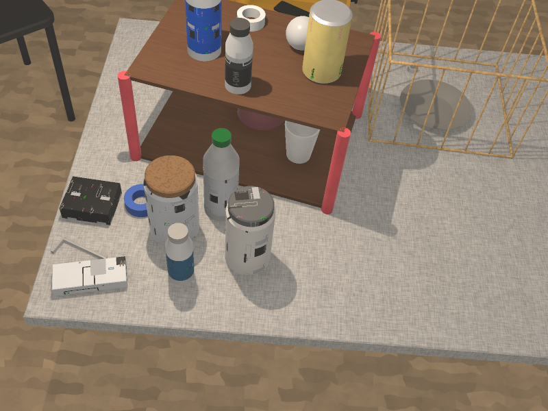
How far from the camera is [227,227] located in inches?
39.41

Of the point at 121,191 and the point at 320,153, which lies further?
the point at 320,153

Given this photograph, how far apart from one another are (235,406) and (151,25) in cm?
104.4

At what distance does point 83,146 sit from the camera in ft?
4.007

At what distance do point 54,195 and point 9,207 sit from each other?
147 millimetres

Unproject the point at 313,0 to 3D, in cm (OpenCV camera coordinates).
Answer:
(16.5, -85.7, 271.6)

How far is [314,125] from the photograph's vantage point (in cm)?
102.0

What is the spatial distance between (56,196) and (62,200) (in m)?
1.180

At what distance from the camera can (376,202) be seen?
1188mm

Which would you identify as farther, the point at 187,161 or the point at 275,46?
the point at 275,46

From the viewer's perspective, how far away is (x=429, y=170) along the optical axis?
1245 mm

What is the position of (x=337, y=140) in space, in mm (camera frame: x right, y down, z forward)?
(99, -102, 1019)

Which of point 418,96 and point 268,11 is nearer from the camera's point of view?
point 268,11

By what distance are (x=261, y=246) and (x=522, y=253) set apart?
475mm

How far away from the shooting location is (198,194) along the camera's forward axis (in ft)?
3.838

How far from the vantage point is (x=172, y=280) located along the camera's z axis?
104.7 centimetres

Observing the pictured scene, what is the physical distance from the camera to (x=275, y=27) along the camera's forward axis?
3.806 ft
